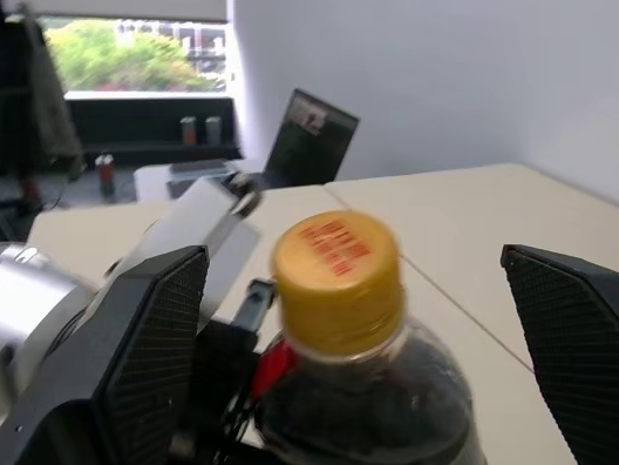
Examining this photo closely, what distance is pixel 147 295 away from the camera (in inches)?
2.91

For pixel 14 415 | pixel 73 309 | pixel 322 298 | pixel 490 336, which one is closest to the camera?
pixel 14 415

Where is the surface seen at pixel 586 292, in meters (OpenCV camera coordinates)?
(0.045, 0.010, 0.075)

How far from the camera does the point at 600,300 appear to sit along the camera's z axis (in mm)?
72

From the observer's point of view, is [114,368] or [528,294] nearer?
[114,368]

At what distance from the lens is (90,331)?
67mm

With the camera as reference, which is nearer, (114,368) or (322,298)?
(114,368)

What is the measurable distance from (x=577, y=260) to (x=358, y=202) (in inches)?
22.24

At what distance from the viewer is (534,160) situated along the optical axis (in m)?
0.76

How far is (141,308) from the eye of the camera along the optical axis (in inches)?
2.81

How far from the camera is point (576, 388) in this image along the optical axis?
7.7cm

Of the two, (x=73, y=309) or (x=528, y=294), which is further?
(x=73, y=309)

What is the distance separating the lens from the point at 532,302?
3.60 inches

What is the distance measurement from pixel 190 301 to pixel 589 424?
7.2cm

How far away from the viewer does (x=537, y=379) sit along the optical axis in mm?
91

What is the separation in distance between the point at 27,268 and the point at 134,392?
0.15 metres

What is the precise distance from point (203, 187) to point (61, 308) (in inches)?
3.04

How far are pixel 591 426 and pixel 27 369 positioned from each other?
0.562 ft

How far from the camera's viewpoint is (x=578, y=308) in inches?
3.01

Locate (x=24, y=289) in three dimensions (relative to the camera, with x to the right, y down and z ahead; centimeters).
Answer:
(-10.9, 2.2, 17.6)

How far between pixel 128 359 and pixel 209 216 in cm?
8.4

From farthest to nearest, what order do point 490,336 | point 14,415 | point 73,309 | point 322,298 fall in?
1. point 490,336
2. point 73,309
3. point 322,298
4. point 14,415

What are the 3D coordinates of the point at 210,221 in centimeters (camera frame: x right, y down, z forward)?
(-3.0, -0.3, 14.3)
